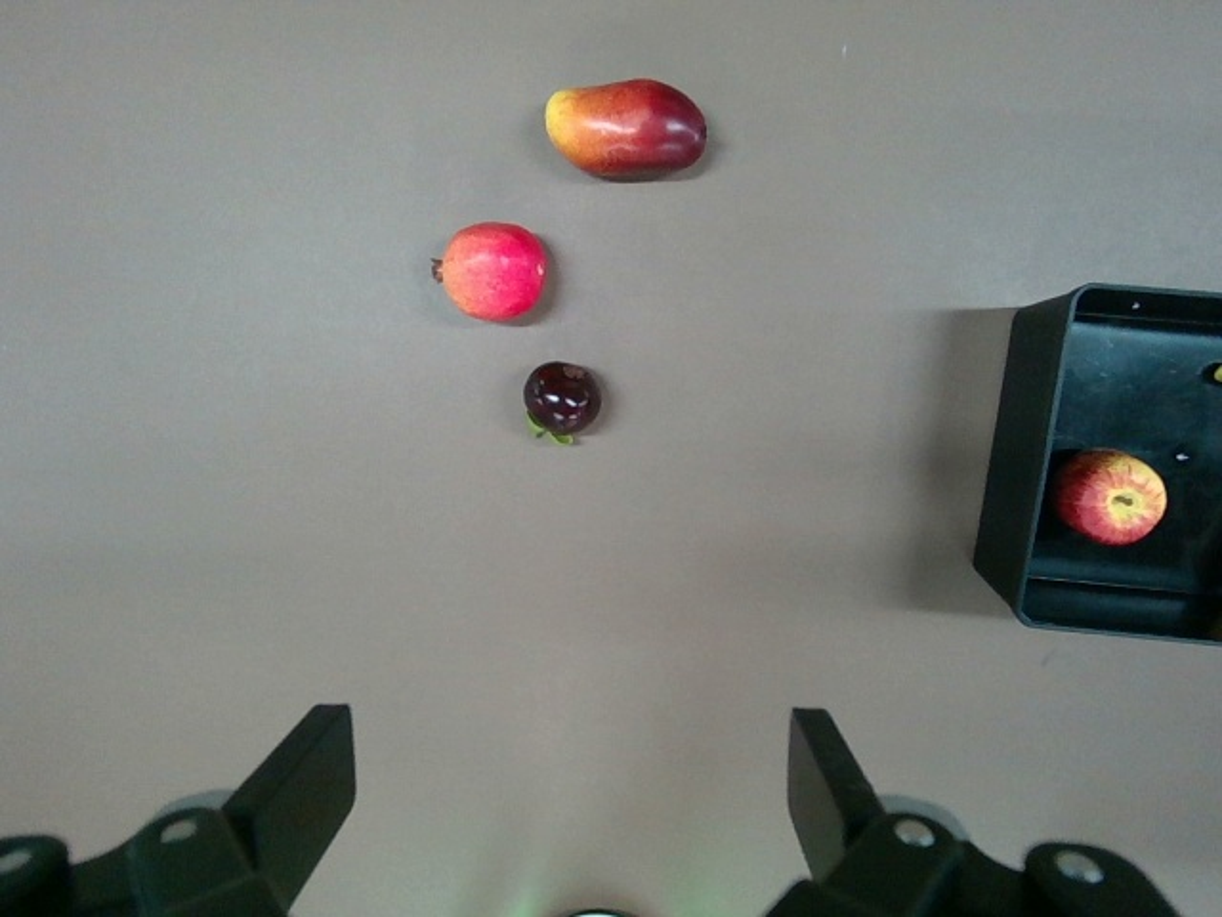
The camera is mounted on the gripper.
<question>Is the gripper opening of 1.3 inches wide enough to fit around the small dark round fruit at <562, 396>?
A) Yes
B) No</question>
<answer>B</answer>
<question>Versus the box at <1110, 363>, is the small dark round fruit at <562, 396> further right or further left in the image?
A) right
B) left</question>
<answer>B</answer>
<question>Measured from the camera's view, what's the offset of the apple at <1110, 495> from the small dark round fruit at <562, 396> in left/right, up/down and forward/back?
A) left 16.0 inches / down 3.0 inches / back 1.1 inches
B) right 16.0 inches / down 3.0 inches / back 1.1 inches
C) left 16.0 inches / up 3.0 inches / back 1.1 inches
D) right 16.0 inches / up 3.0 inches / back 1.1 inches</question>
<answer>B</answer>
